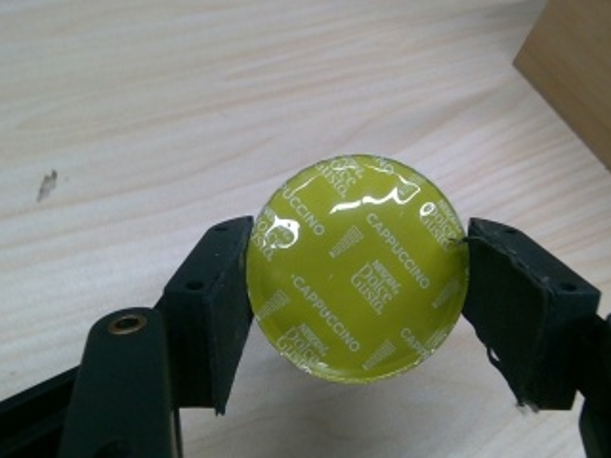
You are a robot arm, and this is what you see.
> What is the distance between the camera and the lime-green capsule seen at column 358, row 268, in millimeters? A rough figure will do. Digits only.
84
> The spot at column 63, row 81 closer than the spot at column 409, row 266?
No
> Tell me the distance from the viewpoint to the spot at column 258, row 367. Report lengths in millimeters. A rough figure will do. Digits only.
149
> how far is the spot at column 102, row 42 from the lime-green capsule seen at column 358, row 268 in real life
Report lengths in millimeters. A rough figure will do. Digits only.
224
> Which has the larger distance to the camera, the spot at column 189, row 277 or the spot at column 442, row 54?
spot at column 442, row 54
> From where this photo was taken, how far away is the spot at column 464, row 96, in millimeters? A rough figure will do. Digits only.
227
